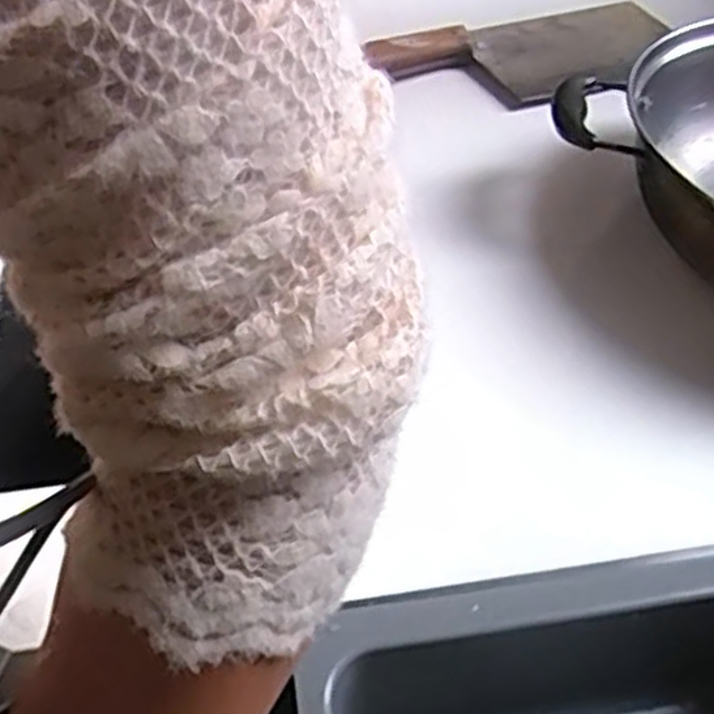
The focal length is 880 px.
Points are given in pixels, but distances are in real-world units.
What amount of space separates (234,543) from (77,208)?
0.090m

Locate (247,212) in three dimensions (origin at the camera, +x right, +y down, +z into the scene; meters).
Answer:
(-0.023, -0.031, 0.183)

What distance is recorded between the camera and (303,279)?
0.193 m

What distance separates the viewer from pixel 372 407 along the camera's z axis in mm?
210

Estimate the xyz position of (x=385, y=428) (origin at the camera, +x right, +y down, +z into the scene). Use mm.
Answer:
(7, 17, 214)

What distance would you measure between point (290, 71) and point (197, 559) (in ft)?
0.386

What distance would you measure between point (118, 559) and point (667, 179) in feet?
1.230

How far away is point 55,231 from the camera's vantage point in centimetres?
17.9

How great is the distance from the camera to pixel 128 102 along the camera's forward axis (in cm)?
16.1

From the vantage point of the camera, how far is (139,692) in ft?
0.778

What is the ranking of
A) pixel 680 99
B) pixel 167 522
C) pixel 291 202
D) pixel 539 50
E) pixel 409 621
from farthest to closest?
pixel 539 50 → pixel 680 99 → pixel 409 621 → pixel 167 522 → pixel 291 202

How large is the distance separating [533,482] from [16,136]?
0.460 m

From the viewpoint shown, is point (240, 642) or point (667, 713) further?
point (667, 713)

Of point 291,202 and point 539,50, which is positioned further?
point 539,50

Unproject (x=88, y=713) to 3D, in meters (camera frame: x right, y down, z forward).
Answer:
(-0.073, 0.096, 0.252)

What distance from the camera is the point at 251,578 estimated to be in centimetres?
22.1

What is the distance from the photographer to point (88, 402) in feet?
0.685

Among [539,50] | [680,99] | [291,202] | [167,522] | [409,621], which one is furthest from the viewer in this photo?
[539,50]

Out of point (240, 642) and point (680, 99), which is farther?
point (680, 99)

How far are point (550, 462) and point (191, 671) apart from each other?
0.378 meters

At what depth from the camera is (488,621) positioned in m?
0.383

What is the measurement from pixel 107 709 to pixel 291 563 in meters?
0.069

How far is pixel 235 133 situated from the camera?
0.169 metres
